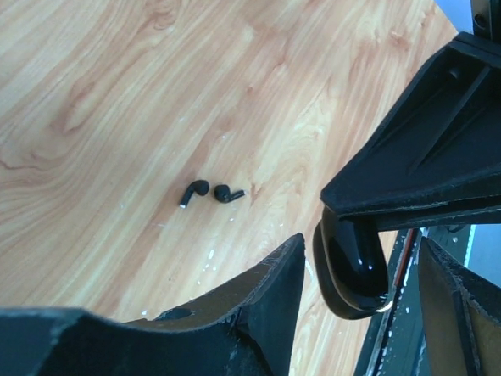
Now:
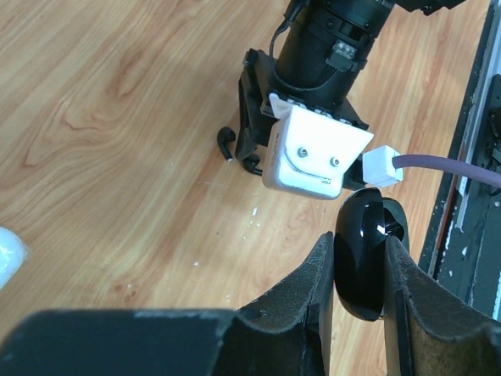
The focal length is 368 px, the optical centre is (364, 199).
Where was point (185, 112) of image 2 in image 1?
[140, 149]
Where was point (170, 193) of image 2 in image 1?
[119, 237]
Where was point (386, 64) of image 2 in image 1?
[354, 99]
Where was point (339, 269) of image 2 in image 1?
moved
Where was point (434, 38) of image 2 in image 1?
[402, 74]
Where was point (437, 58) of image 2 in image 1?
hidden
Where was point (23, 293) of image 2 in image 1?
out of view
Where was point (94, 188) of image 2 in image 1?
[30, 233]
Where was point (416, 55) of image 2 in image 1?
[384, 90]
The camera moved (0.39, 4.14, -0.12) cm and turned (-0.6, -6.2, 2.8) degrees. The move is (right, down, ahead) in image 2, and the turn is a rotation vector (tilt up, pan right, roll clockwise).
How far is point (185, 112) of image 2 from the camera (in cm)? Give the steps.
Match in image 1: (140, 149)
Lens distortion: small
Corrected for the turn = (140, 149) rotated by (0.6, 6.2, -2.8) degrees = (189, 157)
Parallax in y = 157 − 112 = 45 px
Pixels from centre = 157 − 199 = -42 px
Depth = (focal length × move down − pixels from centre × move ahead) ÷ parallax = (368 × 4.14 − (-42) × (-0.12)) ÷ 45 = (1523.52 − 5.04) ÷ 45 = 1518.48 ÷ 45 = 33.7 cm
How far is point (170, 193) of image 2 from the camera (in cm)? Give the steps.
Match in image 1: (119, 237)
Lens distortion: small
Corrected for the turn = (119, 237) rotated by (0.6, 6.2, -2.8) degrees = (175, 241)
Parallax in y = 241 − 193 = 48 px
Pixels from centre = 241 − 199 = 42 px
Depth = (focal length × move down − pixels from centre × move ahead) ÷ parallax = (368 × 4.14 − 42 × (-0.12)) ÷ 48 = (1523.52 − (-5.04)) ÷ 48 = 1528.56 ÷ 48 = 31.8 cm
